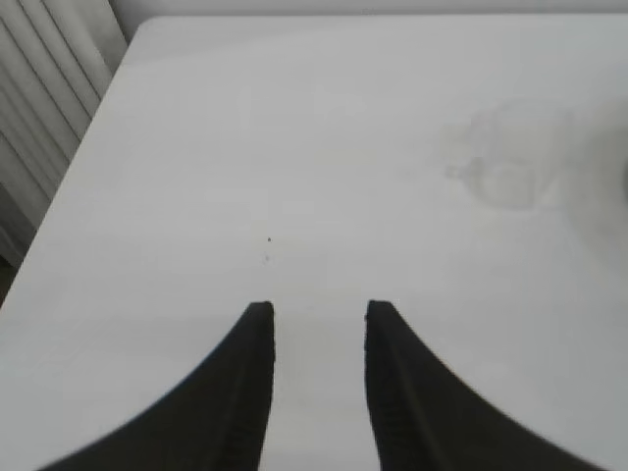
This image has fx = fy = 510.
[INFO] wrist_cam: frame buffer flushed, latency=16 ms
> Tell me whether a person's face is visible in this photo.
No, there is no face visible in the photo.
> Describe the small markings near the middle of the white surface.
There are a couple of tiny dark specks on the otherwise plain surface.
> Give me the depth of the point at (511, 162). Answer in millimeters. Number only.
484
> From this vantage point, how far off is the point at (476, 444), in millimeters? Number only.
66
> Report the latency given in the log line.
The logged latency is 16 ms.
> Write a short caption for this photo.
A robot gripper's two dark fingers reach over a mostly bare white surface.
> How far back from the lens is the point at (110, 124), in millimeters? Number only.
533
> What is the depth value of the point at (468, 259), in millimeters? Number only.
420
